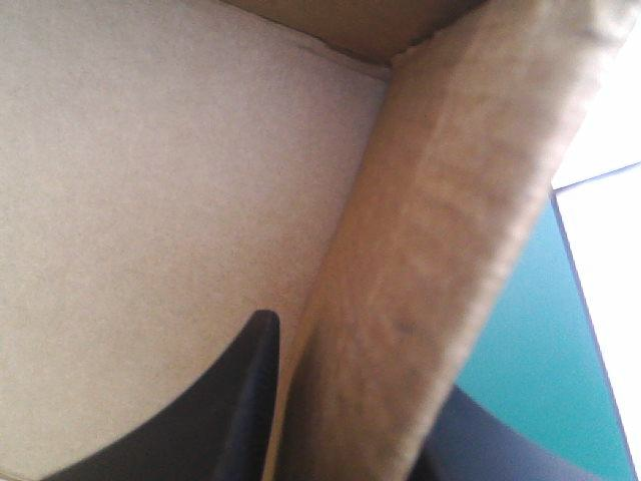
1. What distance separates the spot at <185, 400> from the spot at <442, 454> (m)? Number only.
0.04
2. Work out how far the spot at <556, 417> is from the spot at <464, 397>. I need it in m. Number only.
0.15
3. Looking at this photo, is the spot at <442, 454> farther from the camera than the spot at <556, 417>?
no
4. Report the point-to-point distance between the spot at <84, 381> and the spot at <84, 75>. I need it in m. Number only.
0.11
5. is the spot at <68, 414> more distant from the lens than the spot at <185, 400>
yes
